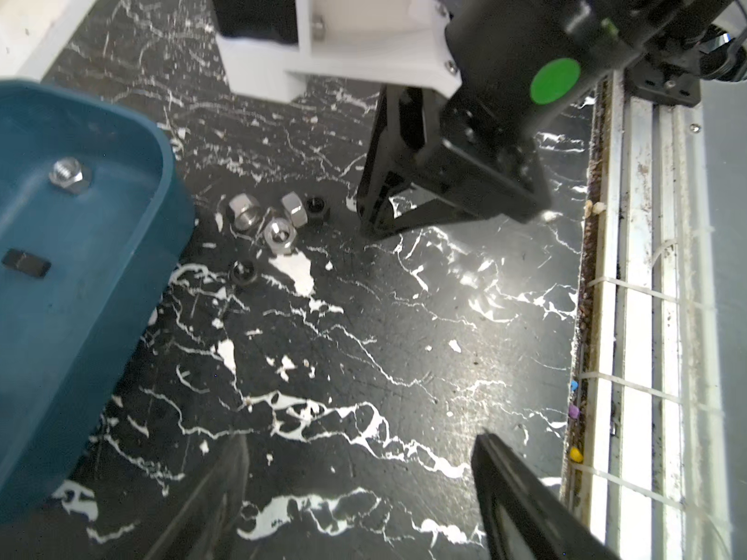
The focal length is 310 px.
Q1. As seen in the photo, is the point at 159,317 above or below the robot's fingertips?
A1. Above.

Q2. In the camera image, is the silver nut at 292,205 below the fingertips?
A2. No.

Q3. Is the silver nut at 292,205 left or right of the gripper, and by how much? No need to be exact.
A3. Left 0.05 m.

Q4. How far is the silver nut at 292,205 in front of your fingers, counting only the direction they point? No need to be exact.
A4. Approx. 0.17 m.

